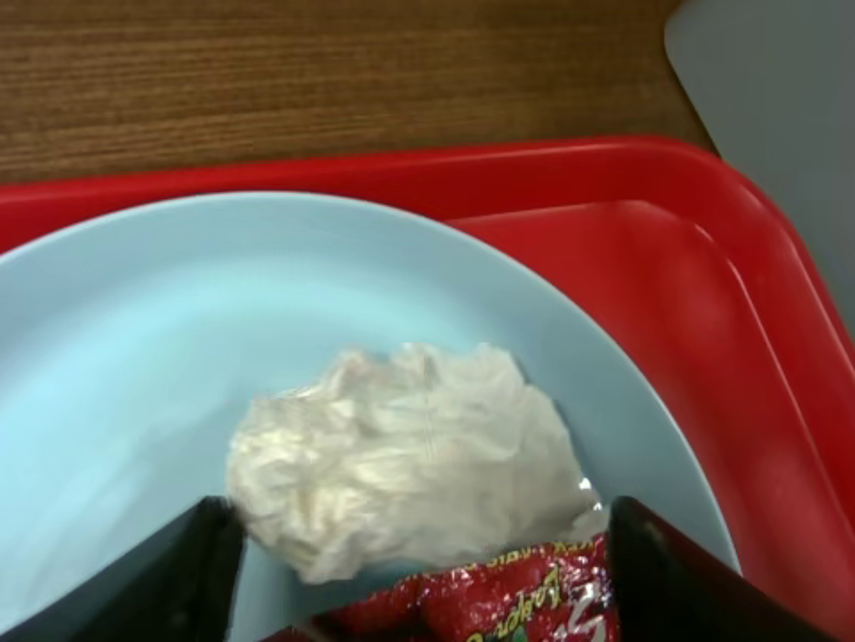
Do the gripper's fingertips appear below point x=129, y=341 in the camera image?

Yes.

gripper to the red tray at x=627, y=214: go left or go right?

Right.

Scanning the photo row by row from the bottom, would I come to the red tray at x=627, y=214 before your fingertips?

No.

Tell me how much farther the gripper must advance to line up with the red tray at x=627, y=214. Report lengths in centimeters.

10.7 centimeters forward.

